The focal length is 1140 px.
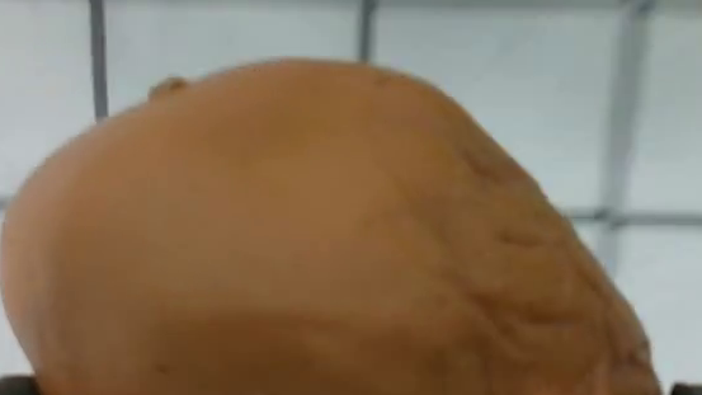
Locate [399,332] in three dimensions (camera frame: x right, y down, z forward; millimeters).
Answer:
(4, 12, 98)

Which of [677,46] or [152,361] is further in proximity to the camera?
[677,46]

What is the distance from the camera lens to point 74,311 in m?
0.103

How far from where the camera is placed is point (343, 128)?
108 millimetres

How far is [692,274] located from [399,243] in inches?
4.77

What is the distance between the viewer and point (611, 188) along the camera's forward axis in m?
0.201

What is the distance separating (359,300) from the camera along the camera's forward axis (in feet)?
0.323

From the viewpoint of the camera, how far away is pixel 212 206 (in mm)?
103

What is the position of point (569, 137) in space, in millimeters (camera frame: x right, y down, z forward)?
(38, -10, 198)

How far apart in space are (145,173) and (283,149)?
0.52 inches

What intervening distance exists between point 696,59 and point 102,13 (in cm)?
9.9

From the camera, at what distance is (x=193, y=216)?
10.3 cm

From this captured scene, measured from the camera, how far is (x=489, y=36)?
19.0 centimetres

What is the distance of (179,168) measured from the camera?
4.18 inches

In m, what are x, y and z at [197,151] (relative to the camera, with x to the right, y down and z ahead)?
(-0.014, -0.004, 0.107)

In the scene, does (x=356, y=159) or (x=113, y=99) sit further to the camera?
(x=113, y=99)

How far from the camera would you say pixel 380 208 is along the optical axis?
0.102m

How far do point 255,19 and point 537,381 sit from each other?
10.2 cm

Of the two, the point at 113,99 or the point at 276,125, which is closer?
the point at 276,125

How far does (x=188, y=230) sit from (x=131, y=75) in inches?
3.78

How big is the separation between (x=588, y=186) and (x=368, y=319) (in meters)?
0.112
